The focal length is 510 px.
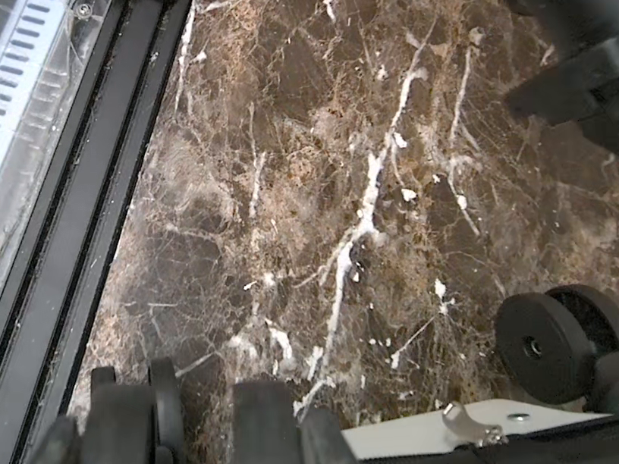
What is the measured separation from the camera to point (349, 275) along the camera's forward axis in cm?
36.9

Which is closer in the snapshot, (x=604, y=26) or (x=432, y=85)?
(x=604, y=26)

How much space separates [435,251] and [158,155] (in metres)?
0.204

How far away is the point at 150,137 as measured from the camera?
350mm

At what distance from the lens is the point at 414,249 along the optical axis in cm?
38.7

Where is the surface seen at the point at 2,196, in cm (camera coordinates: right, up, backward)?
(-20.5, 2.0, -30.8)

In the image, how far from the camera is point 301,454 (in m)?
0.087

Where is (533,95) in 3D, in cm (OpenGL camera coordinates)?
(9.5, 5.8, -24.7)

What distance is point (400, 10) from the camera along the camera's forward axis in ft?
1.416

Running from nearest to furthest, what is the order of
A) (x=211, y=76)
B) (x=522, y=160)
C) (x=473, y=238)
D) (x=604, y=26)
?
(x=604, y=26)
(x=211, y=76)
(x=473, y=238)
(x=522, y=160)

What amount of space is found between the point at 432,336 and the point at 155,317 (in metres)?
0.183

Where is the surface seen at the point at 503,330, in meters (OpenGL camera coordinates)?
(0.112, -0.053, -0.362)

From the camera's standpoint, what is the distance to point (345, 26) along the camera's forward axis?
0.414m

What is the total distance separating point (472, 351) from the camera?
0.382m

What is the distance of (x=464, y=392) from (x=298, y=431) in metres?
0.307

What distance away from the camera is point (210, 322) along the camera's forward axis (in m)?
0.336

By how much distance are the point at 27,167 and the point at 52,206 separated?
0.031m

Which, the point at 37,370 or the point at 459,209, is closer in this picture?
the point at 37,370

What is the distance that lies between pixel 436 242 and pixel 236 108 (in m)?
0.167

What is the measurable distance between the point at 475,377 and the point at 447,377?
1.8cm

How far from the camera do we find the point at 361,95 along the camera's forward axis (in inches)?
15.86

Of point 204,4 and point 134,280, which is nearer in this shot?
point 134,280

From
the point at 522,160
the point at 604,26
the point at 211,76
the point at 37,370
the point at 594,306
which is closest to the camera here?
the point at 604,26
